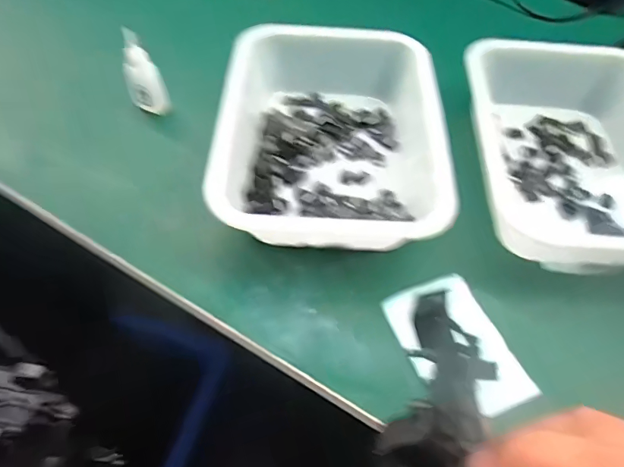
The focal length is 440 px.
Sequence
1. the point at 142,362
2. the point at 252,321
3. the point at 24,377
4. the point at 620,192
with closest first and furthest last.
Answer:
1. the point at 252,321
2. the point at 620,192
3. the point at 24,377
4. the point at 142,362

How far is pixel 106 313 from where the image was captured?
562 millimetres

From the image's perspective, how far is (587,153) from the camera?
437mm

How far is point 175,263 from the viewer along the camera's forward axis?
14.13 inches

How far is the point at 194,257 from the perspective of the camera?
1.193 feet

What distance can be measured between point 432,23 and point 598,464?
0.619 meters

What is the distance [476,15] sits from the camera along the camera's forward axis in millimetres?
611

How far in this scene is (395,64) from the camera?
0.450m

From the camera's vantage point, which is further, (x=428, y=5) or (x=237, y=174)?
(x=428, y=5)

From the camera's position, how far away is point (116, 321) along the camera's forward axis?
56.8 centimetres

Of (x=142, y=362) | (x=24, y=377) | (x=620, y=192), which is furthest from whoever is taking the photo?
(x=142, y=362)

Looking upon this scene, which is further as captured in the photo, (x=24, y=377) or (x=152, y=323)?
(x=152, y=323)

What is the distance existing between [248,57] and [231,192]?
13.3 cm

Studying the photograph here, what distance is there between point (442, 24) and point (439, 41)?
24 millimetres

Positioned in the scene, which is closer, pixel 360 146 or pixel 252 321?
pixel 252 321

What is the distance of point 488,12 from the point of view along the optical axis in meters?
0.607

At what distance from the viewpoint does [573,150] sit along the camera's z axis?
0.445 meters

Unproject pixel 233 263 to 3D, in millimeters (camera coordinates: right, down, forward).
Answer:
(-65, 25, 360)

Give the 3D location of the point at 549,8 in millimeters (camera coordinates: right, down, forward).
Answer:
(342, -324, 632)

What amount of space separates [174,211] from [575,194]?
36.9 centimetres

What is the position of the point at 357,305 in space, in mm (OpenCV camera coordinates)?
(35, 55, 336)

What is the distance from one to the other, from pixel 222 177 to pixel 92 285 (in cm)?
33.0

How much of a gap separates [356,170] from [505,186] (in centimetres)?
14.3
